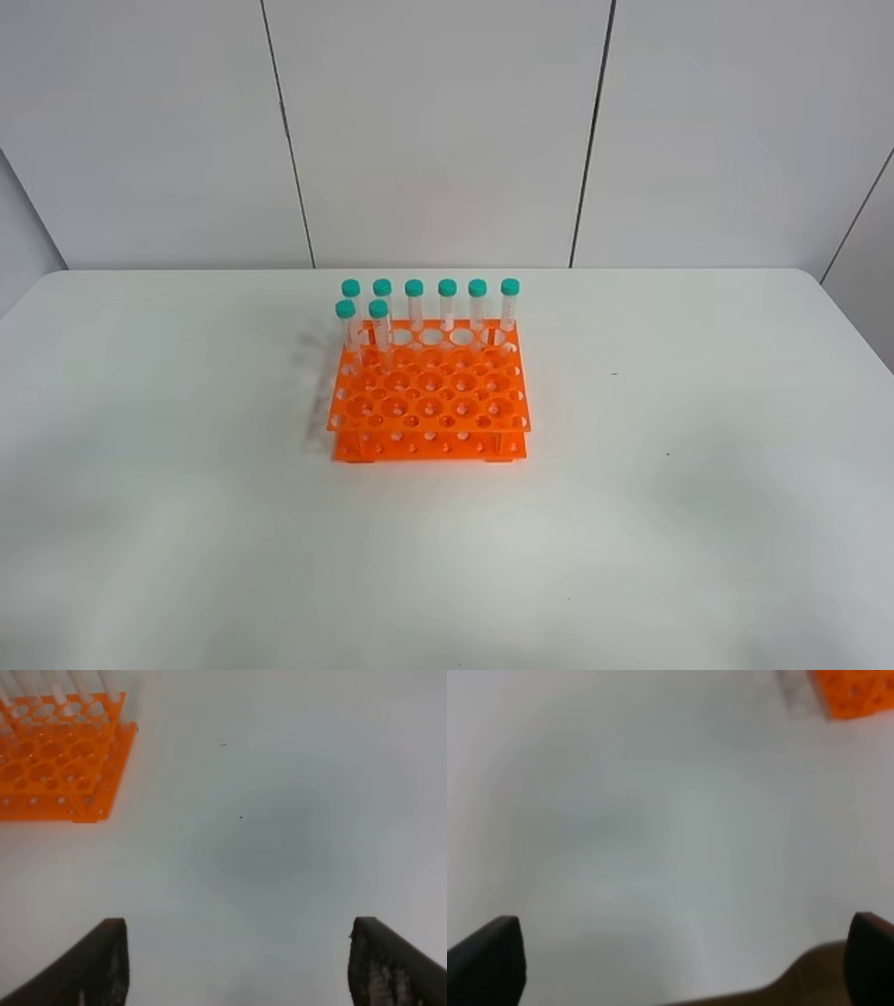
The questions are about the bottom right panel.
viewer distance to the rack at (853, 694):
44.6 centimetres
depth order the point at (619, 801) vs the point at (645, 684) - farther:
the point at (645, 684)
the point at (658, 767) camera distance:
43.4 centimetres
